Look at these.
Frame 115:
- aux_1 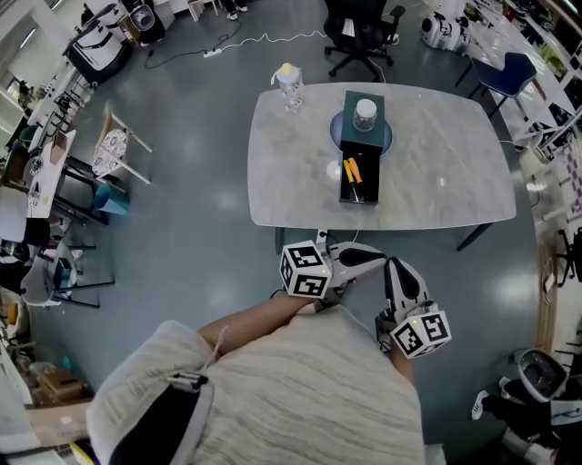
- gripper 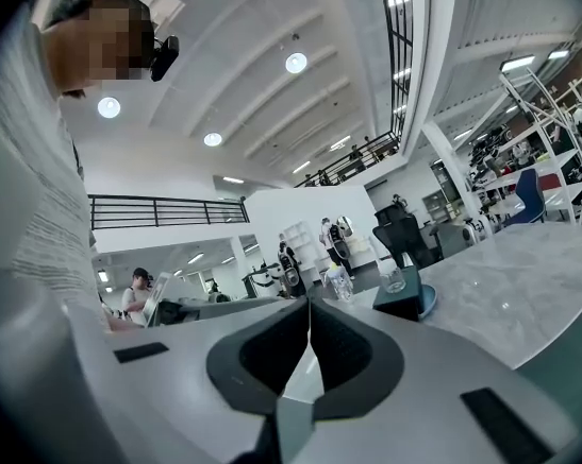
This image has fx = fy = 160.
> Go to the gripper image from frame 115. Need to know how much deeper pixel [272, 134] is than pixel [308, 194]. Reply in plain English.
by 5.0 feet
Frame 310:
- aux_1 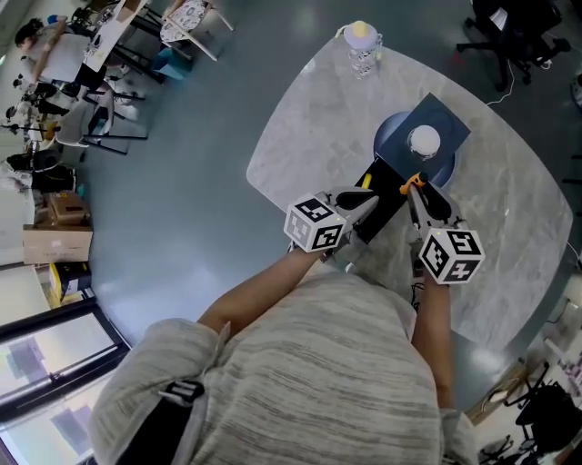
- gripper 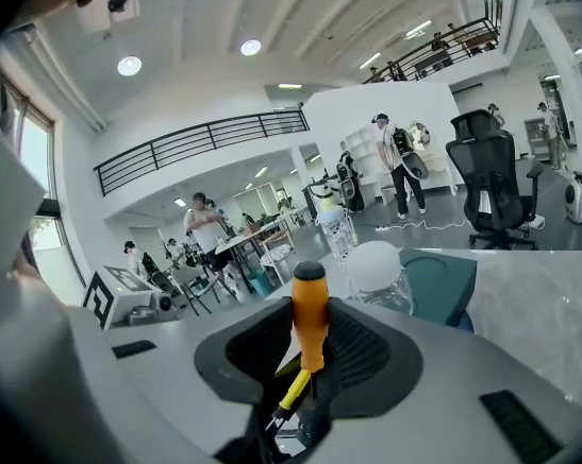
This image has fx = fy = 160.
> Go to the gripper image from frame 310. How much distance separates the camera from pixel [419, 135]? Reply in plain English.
The depth is 7.6 feet.
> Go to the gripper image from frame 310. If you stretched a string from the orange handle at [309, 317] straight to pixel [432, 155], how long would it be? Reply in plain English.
Somewhere around 12.8 feet.
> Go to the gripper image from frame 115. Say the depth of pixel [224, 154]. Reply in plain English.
Pixel [224, 154] sits about 20.5 feet away.
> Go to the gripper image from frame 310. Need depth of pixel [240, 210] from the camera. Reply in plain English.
It's about 21.2 feet away.
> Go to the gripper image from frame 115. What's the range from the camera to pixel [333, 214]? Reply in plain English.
About 14.1 feet.
